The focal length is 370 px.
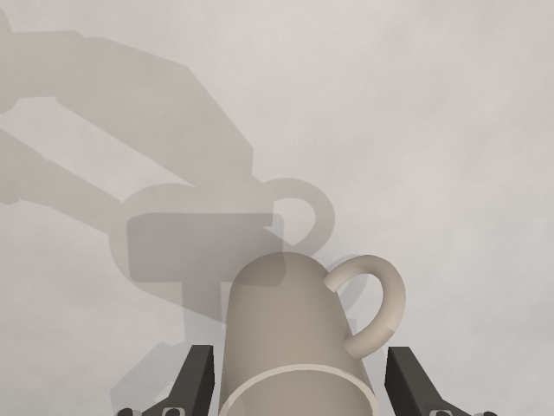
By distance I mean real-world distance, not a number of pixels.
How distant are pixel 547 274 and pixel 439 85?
0.499 ft

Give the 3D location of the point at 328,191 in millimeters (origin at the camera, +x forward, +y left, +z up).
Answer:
(214, -30, 9)

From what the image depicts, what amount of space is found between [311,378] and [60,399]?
0.181 m

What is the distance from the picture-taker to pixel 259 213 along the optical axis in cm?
21.6

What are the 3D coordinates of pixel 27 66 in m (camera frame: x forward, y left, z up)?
(0.180, 0.122, 0.069)

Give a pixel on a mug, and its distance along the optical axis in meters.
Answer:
(302, 334), 0.158 meters

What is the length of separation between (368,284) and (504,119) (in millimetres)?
124

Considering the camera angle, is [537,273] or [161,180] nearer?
[161,180]

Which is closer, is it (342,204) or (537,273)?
(342,204)

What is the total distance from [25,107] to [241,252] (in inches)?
5.37

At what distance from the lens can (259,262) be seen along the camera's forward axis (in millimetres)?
222

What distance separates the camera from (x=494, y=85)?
197 millimetres

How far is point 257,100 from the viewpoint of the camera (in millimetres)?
193

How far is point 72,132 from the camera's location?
0.193 meters

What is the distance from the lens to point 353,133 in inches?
7.96

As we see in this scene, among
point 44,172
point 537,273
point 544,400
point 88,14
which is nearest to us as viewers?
point 88,14

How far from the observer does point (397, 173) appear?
0.213 metres

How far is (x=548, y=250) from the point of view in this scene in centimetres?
23.9
